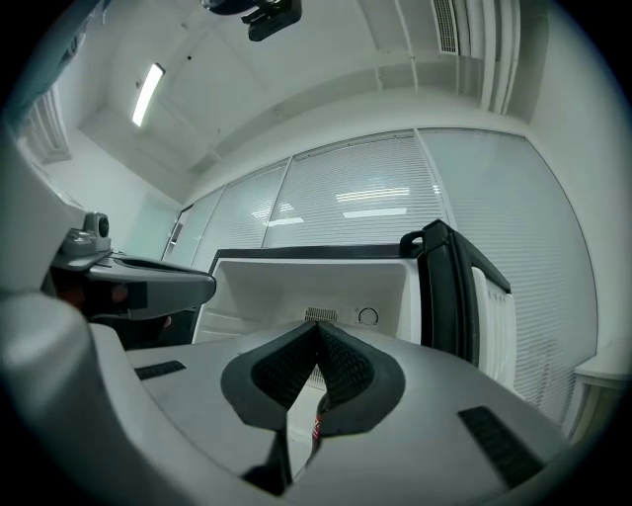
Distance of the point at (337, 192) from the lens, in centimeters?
approx. 95.3 centimeters

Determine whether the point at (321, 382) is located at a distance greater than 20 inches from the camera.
no

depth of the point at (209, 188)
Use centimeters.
approx. 213.6 centimeters

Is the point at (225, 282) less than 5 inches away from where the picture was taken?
no

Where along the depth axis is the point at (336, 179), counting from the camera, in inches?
approx. 39.5 inches

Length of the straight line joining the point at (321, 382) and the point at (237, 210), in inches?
approx. 60.9 inches

